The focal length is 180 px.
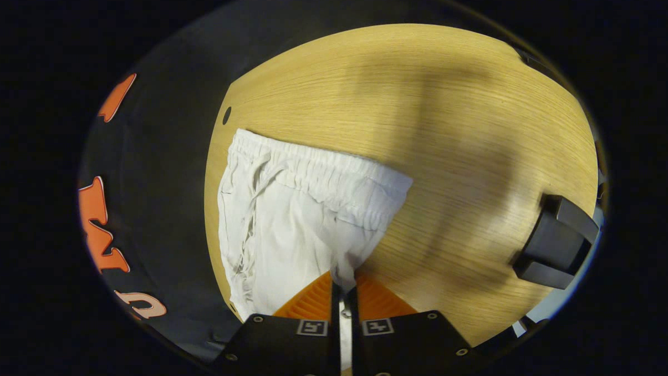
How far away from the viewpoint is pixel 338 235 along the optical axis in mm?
138

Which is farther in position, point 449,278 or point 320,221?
point 320,221

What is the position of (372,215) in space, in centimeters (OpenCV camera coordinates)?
(2.8, 2.2, 12.5)

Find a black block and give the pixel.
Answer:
(559,242)

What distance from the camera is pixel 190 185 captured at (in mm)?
431

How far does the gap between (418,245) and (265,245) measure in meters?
0.170

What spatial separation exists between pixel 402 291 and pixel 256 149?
24.4 cm

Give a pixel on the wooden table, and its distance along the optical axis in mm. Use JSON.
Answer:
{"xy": [437, 131], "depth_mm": 101}

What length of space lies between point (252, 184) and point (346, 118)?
0.482 ft

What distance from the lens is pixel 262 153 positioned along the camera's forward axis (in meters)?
0.205

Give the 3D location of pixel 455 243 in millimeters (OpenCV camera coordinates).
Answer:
(81, 40, 92)

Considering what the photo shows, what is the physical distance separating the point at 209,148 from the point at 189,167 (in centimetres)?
9.4

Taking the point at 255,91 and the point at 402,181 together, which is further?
the point at 255,91

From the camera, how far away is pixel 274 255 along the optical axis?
0.187 meters

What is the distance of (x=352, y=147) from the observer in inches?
5.66

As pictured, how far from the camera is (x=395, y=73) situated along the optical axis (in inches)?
4.63

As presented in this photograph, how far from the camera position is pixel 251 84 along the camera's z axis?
0.303 metres

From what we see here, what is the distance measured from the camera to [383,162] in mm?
127

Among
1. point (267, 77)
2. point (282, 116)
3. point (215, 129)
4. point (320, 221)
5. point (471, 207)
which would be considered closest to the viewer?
point (471, 207)
